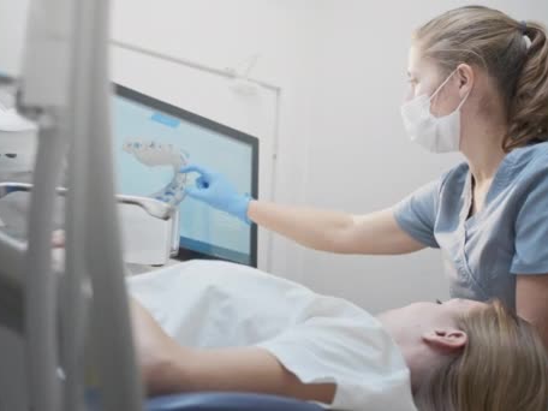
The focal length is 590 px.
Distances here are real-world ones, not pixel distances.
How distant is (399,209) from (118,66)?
107 cm

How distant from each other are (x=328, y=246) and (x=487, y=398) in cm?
90

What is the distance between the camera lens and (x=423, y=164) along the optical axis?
2006mm

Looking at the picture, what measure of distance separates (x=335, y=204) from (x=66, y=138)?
2.05m

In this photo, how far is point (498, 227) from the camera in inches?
44.2

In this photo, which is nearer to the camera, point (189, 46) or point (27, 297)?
point (27, 297)

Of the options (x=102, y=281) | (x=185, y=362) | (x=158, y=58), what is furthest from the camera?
(x=158, y=58)

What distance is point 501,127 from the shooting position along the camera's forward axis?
1.33m

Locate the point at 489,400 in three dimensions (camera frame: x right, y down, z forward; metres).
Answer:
(0.29, 0.26, 0.77)

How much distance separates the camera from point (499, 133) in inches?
52.1

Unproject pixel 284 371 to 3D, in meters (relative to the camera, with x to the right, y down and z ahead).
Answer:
(0.01, 0.17, 0.60)

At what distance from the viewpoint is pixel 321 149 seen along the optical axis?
243cm

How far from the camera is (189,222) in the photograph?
1.60 metres

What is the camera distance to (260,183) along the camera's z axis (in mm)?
2311

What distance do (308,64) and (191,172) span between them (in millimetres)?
1098

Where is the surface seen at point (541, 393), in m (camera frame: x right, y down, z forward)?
(0.36, 0.26, 0.80)

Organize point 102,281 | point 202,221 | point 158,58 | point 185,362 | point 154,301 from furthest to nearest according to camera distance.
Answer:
point 158,58
point 202,221
point 154,301
point 185,362
point 102,281

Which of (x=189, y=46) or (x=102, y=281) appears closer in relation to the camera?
(x=102, y=281)

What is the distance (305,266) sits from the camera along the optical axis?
2371 mm

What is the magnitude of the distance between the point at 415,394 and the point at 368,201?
4.65 feet

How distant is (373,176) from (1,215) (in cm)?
149

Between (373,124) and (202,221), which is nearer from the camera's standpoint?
(202,221)

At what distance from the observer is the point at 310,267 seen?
2359 millimetres
